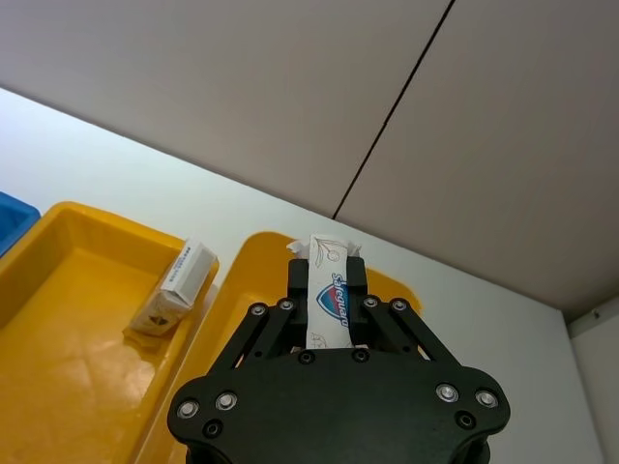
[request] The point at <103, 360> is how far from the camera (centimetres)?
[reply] Estimated at 37.0 cm.
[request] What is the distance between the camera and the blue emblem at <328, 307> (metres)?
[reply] It's roughly 0.158 m from the lens.
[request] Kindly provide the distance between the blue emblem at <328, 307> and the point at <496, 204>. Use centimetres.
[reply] Looks like 43.0 cm.
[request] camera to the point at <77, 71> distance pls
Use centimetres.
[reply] The point at <77, 71> sits about 50.6 cm away.
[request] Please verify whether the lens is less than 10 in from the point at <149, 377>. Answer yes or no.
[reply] no
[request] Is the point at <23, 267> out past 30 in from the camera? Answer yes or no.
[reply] no
